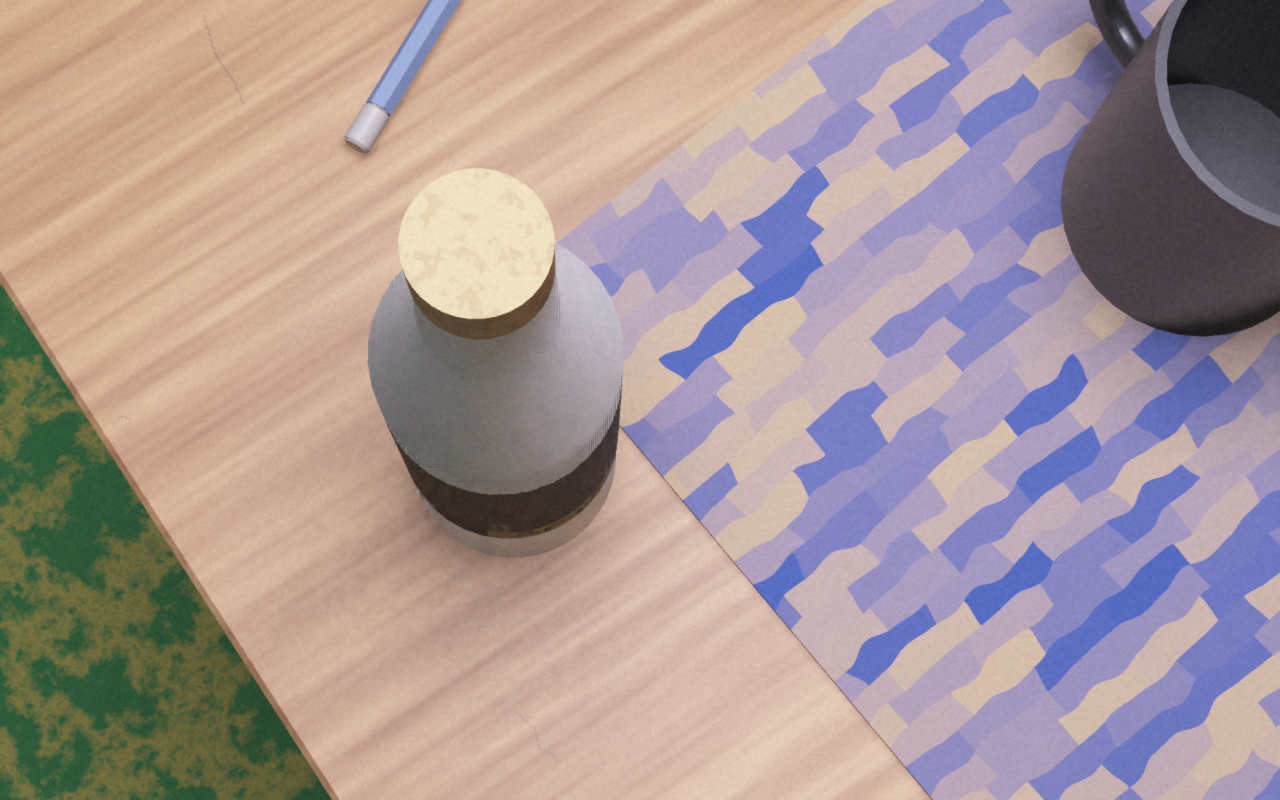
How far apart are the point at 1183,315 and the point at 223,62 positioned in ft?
0.980

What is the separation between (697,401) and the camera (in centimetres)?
64.6

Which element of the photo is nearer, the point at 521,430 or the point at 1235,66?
the point at 521,430

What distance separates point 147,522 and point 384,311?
3.720 ft

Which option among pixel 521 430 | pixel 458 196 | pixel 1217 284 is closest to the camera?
pixel 458 196

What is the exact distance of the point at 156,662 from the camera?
1566mm

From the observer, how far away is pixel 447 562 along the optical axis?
63.7cm

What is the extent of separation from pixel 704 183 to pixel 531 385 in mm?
202

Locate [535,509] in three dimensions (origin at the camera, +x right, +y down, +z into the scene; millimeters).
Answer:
(-27, 28, 555)

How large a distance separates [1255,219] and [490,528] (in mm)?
213

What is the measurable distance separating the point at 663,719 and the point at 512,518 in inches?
3.90

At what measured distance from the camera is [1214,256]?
58.1 cm

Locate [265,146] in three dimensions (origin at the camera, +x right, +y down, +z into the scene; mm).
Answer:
(-114, -77, 661)

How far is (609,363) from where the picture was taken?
500 mm

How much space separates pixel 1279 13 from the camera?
0.608 m

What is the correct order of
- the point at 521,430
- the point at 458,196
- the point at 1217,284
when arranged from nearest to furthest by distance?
the point at 458,196, the point at 521,430, the point at 1217,284

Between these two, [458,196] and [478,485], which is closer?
[458,196]

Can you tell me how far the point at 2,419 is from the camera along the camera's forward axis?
5.248 ft

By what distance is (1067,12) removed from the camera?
0.674 m

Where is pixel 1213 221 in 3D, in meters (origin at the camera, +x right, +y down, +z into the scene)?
(0.148, -0.046, 0.561)

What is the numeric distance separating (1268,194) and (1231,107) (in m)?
0.029

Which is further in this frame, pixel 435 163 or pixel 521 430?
pixel 435 163

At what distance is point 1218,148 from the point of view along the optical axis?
66.2 centimetres
